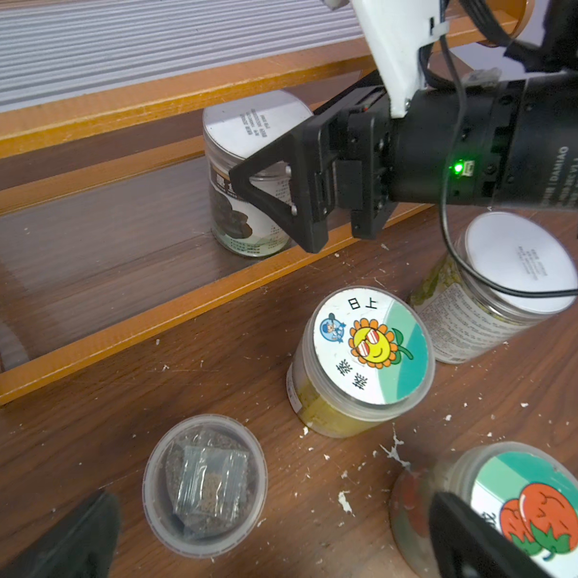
### How far do the arm's fingertips sit from the green-lidded jar located at (517, 486) in millimetres? Digits only.
166

### Along the gripper's pointing direction, how far is the fingertip plane from the small tub located at (362, 368) in millimetres? Digits only.
102

### Is the small tub located at (362, 368) on the gripper's line, within 30 millimetres? Write 1 for yes and 0 for no.
0

